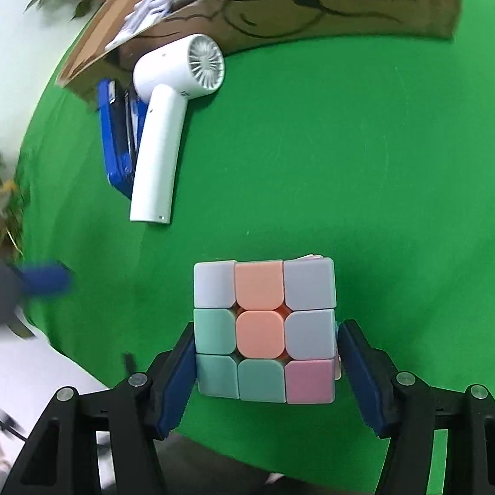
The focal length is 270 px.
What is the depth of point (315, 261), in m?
0.094
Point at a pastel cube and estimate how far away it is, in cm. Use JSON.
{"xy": [264, 330], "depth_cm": 9.4}
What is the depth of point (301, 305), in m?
0.092
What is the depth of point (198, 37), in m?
0.149
